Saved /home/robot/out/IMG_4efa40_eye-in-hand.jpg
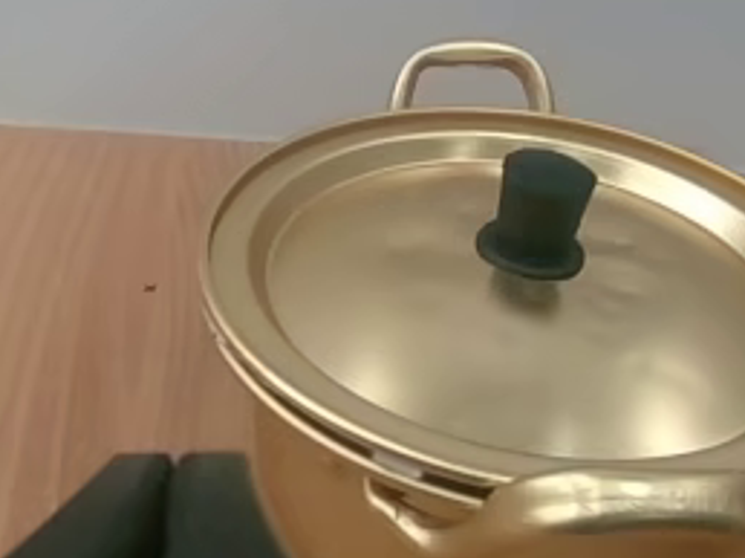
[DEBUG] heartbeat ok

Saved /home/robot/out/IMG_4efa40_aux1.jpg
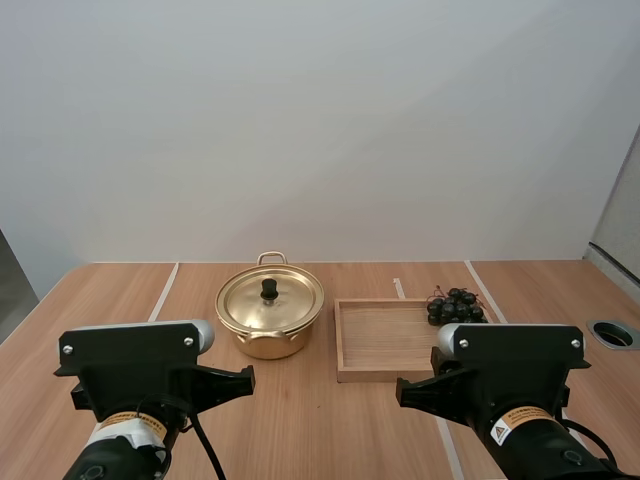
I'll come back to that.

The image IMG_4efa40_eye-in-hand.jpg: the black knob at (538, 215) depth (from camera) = 0.278 m.
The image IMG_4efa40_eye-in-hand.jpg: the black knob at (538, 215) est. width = 0.021 m.
